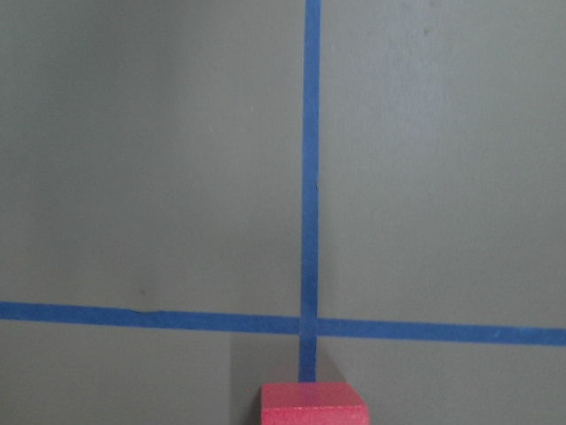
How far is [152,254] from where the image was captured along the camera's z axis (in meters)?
0.277

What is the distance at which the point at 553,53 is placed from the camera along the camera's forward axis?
0.309 metres

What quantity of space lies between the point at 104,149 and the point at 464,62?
26.7 cm

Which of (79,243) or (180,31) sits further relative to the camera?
(180,31)

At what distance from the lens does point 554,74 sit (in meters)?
0.306

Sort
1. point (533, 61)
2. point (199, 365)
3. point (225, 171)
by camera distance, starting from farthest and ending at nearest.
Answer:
point (533, 61), point (225, 171), point (199, 365)

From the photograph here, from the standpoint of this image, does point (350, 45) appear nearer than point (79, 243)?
No

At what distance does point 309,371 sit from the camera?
0.268 meters

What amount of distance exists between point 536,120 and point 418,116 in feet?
0.286

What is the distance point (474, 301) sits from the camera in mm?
277

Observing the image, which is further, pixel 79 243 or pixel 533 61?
pixel 533 61

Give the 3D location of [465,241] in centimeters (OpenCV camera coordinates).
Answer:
(12.5, 2.0, 28.4)

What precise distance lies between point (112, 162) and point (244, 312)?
13.7cm

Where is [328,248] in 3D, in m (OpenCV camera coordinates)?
(0.031, 0.024, 0.280)

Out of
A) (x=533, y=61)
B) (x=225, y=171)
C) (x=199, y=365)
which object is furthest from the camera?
(x=533, y=61)

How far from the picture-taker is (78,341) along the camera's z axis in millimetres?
267

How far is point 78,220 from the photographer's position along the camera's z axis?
0.280 m

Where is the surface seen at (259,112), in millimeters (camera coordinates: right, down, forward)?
(-17, -71, 295)

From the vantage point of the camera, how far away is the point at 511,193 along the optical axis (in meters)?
0.290

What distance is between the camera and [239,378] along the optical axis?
0.267m

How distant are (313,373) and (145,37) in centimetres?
26.3

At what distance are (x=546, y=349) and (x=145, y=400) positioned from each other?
264 mm

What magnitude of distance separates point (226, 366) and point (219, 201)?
0.357 ft
